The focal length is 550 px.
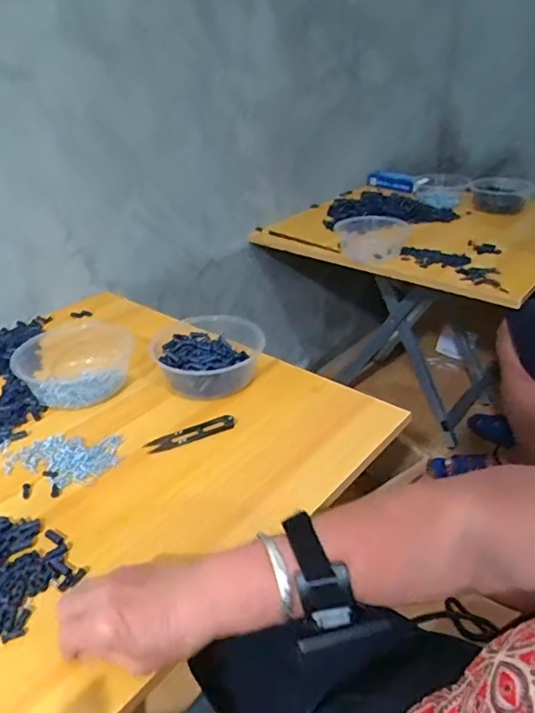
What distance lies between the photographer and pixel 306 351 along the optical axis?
1506 mm

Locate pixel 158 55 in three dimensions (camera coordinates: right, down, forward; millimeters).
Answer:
(-165, -457, 835)

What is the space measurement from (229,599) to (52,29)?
0.750 m

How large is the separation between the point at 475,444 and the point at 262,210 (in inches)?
26.95

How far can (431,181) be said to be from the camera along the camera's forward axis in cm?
113.0

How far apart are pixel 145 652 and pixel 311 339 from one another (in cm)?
117.7

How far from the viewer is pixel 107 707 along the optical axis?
1.191 ft

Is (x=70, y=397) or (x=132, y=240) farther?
(x=132, y=240)

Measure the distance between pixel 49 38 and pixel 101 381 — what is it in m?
0.478

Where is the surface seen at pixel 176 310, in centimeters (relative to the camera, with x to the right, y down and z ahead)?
(-19.3, -9.9, 117.2)

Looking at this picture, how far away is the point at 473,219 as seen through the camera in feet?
3.515

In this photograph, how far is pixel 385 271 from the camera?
3.108 feet

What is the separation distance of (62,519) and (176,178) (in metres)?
0.653

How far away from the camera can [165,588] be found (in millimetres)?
378

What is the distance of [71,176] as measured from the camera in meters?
0.814

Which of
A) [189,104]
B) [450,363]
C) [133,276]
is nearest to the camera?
[189,104]

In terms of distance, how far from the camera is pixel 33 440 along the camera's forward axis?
59.7cm

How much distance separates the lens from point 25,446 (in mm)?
589

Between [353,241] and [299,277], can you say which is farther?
[299,277]

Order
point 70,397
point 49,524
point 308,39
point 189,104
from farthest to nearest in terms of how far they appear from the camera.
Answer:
point 308,39 > point 189,104 > point 70,397 > point 49,524

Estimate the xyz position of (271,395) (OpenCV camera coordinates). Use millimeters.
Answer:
(5, 46, 642)

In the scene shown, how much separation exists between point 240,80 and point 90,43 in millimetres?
301

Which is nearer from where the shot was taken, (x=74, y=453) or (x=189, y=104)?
(x=74, y=453)
